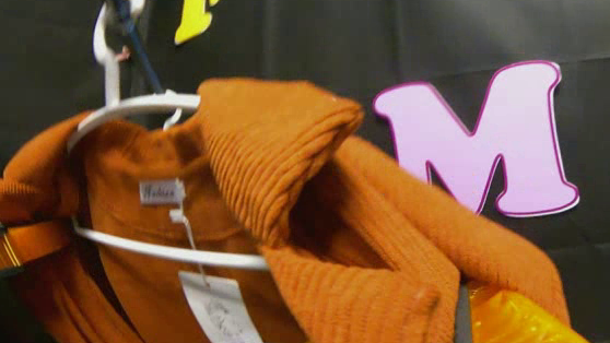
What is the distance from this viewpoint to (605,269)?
399 millimetres

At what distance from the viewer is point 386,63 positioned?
0.59 m

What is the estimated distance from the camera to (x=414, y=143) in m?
0.57

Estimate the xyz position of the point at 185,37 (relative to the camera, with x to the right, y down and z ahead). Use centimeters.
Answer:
(-39.1, -41.1, 94.8)

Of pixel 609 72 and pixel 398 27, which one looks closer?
pixel 609 72

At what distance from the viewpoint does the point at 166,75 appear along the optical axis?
3.268ft

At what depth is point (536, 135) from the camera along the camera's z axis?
44.8cm

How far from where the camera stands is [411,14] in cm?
55.7

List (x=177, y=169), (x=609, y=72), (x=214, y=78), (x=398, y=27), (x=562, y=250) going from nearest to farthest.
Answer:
1. (x=177, y=169)
2. (x=609, y=72)
3. (x=562, y=250)
4. (x=398, y=27)
5. (x=214, y=78)

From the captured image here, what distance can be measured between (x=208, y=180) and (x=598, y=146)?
1.735 ft

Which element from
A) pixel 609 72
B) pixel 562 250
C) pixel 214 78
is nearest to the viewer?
pixel 609 72

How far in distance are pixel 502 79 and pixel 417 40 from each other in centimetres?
17.5

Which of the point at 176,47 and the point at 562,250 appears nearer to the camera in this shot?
the point at 562,250

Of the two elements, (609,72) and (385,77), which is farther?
(385,77)

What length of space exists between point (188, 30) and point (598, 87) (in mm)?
1043

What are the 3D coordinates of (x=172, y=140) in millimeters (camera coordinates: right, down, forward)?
(-83, -17, 205)

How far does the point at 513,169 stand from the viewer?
47.4 centimetres

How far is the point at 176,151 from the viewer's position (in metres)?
0.20

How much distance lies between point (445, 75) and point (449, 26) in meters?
0.10

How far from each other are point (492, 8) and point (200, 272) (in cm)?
60.0

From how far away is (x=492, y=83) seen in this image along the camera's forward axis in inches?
18.95

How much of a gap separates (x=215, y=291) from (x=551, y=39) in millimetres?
587

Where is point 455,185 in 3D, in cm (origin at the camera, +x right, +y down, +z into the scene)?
(24.0, 3.0, 53.1)
